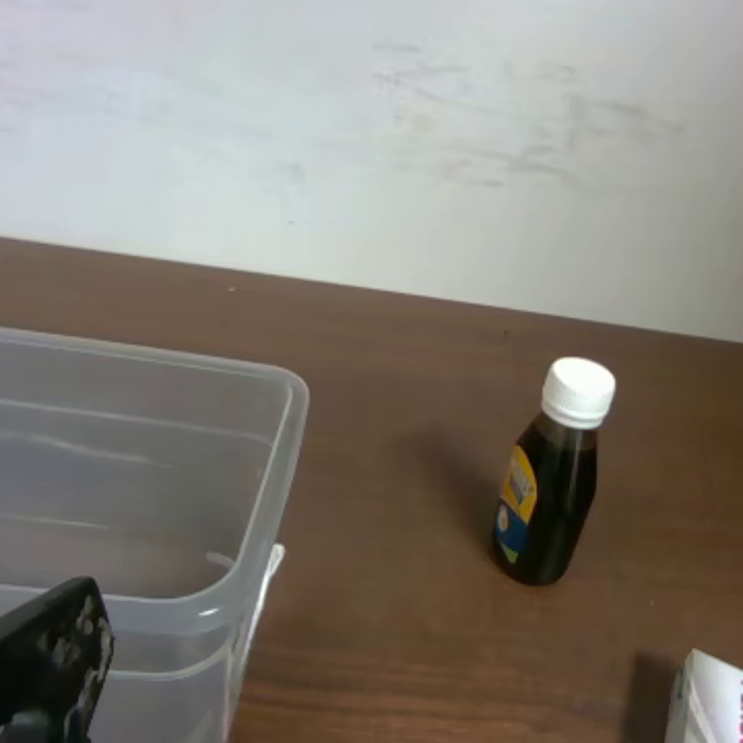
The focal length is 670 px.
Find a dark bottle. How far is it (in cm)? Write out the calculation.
Position in the image: (550, 483)
Opposite edges: (513, 459), (596, 483)
Size in the image = sqrt((596 - 513)^2 + (483 - 459)^2) = 86 px
Physical size: about 4.0 cm
Depth = focal length * physical size / size in the image = 670 * 4.0 / 86 = 31.2 cm
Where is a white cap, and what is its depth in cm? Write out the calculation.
Position in the image: (583, 382)
Opposite edges: (567, 426), (588, 361)
Size in the image = sqrt((588 - 567)^2 + (426 - 361)^2) = 68 px
Physical size: about 3.1 cm
Depth = focal length * physical size / size in the image = 670 * 3.1 / 68 = 30.5 cm
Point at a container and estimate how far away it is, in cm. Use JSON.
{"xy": [9, 461], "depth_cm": 29.6}
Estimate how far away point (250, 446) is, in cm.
29.3
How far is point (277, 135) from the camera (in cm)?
56.8
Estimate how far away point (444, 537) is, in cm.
35.6
